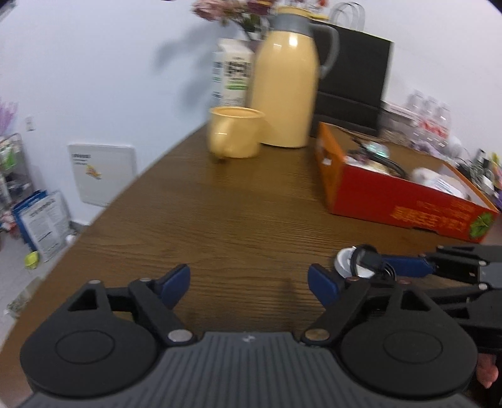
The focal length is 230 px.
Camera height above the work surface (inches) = 6
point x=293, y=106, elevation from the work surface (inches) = 4
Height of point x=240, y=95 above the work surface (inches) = 4
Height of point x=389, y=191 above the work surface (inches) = 2
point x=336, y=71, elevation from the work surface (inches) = 8
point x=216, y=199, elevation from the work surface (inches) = 0
